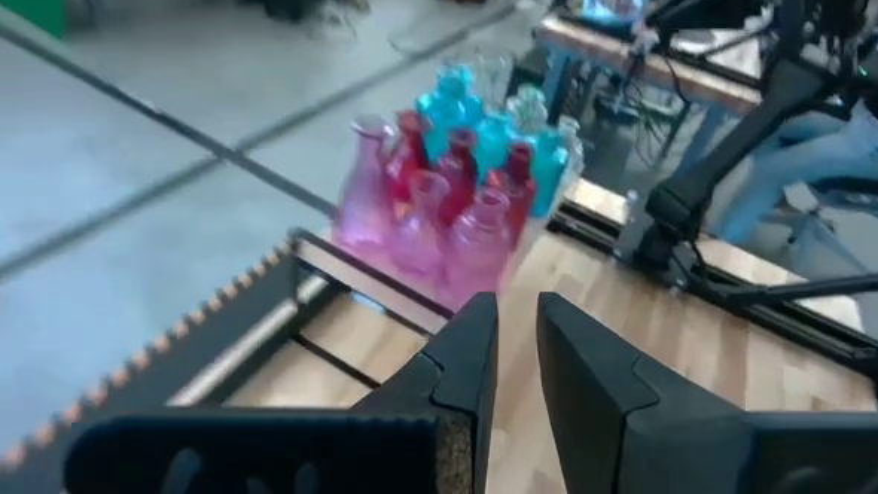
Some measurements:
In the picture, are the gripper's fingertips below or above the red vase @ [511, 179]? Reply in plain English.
The gripper's fingertips appear below the red vase @ [511, 179] in the picture.
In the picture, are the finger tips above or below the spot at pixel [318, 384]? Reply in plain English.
The finger tips appear above the spot at pixel [318, 384] in the picture.
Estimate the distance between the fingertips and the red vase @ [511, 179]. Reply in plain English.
The straight-line distance between the gripper tips and the red vase @ [511, 179] is 39.6 cm.
